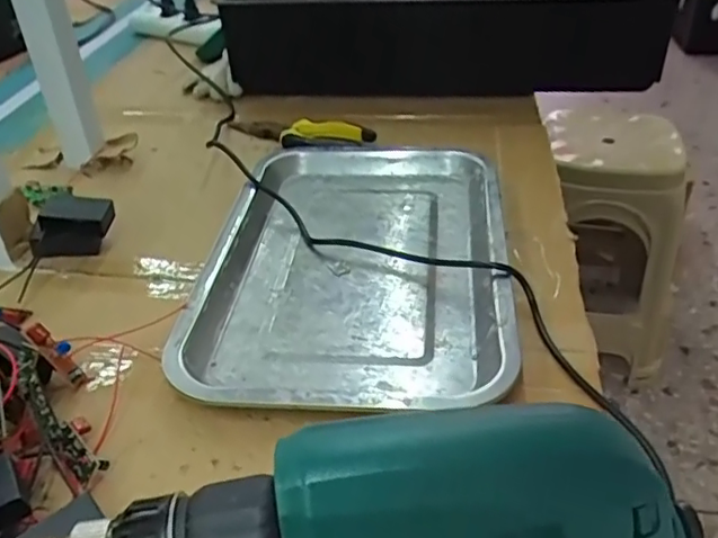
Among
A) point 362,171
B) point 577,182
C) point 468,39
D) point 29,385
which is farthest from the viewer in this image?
point 577,182

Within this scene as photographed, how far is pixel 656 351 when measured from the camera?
4.834 ft

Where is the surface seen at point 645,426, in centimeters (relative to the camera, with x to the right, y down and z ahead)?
(62.6, 34.4, 142.5)

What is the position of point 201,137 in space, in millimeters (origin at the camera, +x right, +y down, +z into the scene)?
(-169, -141, 700)

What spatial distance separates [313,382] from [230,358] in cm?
5.7

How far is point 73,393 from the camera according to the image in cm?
39.7

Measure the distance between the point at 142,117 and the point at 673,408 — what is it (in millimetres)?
1240

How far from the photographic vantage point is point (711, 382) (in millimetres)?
1493

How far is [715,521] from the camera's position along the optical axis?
3.899 feet

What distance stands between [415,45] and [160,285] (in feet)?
1.620

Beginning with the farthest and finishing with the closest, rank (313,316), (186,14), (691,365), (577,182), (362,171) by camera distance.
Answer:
(691,365)
(577,182)
(186,14)
(362,171)
(313,316)

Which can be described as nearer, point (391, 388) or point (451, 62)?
point (391, 388)

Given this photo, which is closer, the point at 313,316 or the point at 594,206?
the point at 313,316

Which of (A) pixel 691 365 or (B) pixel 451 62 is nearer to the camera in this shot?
(B) pixel 451 62

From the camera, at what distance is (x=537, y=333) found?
0.416 m

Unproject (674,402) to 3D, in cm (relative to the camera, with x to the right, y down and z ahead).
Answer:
(69.2, 29.3, 142.8)

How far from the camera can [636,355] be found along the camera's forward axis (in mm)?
1448

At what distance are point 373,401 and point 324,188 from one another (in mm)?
274

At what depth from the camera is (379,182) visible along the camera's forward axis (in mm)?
587

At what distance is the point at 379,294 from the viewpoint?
1.486ft

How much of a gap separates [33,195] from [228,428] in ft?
1.107

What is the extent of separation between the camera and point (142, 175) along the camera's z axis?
629 millimetres

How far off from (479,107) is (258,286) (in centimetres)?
36.6
